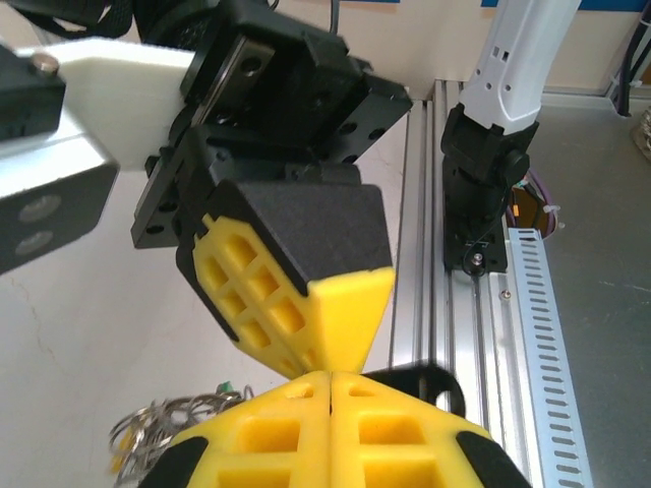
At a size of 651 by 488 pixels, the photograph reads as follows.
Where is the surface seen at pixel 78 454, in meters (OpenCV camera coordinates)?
(-0.220, 0.188, 0.352)

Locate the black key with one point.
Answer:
(432, 379)

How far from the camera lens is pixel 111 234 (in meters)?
0.510

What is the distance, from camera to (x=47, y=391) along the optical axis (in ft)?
1.272

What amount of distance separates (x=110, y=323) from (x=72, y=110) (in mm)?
384

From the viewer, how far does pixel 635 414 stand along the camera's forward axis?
361mm

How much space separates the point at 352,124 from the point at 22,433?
16.77 inches

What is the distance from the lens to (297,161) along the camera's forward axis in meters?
0.135

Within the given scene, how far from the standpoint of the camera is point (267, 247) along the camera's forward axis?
0.108m

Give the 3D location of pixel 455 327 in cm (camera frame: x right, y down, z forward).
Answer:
(13.6, 8.9, 42.0)

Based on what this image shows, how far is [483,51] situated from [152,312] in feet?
1.400

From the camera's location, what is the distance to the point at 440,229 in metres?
0.506

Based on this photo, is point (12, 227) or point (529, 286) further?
point (529, 286)

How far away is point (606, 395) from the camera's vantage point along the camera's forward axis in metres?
0.371

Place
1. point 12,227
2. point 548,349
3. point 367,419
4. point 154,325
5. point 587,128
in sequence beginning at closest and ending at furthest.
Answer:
point 367,419 → point 12,227 → point 548,349 → point 154,325 → point 587,128

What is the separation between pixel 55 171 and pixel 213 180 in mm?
37

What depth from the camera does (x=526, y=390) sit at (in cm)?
37.6
